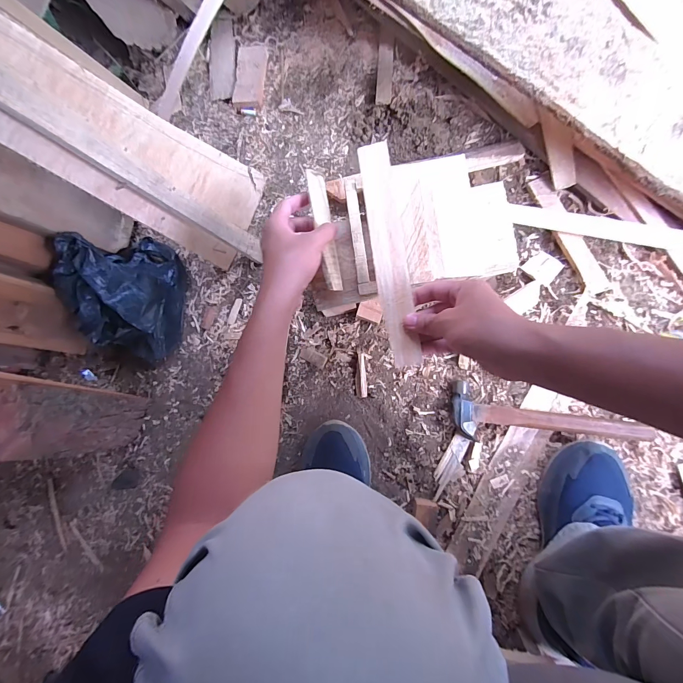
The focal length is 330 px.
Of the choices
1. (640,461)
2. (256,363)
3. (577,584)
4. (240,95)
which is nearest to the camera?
(256,363)

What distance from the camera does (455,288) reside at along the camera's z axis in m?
0.332

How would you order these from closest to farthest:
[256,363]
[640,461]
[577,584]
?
[256,363] → [577,584] → [640,461]

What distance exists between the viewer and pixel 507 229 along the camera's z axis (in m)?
0.428

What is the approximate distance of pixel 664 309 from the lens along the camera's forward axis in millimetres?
508

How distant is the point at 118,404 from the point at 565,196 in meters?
0.823

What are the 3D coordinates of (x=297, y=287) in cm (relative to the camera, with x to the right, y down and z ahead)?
(-4.8, -5.8, 35.4)

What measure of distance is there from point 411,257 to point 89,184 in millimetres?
414

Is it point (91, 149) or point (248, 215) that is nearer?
point (91, 149)

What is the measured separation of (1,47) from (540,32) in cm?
61.5

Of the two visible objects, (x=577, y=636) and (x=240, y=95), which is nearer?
(x=577, y=636)

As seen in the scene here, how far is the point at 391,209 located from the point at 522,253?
30.2cm

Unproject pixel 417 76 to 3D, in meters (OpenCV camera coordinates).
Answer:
(0.128, -0.447, 0.554)

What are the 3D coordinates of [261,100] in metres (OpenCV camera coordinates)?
(-0.147, -0.442, 0.601)

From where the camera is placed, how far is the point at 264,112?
1.981 ft

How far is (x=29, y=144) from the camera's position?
365 millimetres

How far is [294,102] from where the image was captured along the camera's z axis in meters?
0.598

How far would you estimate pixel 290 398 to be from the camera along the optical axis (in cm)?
57.5

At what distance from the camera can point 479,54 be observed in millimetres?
449

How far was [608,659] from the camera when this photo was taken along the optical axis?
1.045ft

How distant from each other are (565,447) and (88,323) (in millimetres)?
784

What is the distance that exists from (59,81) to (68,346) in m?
0.441

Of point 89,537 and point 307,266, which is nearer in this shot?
point 307,266
